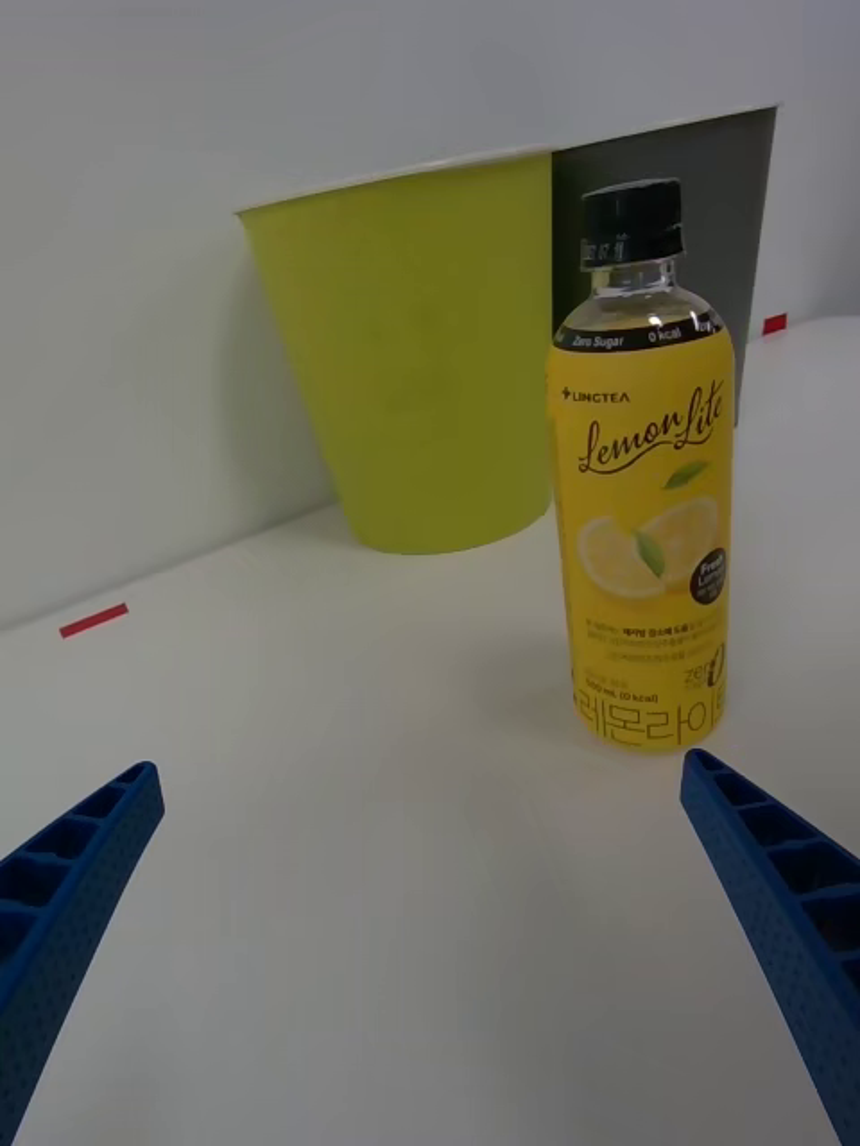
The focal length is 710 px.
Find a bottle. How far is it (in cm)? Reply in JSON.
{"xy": [640, 400], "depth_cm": 21.8}
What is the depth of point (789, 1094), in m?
0.171
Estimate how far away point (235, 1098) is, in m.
0.199
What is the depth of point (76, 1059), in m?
0.220
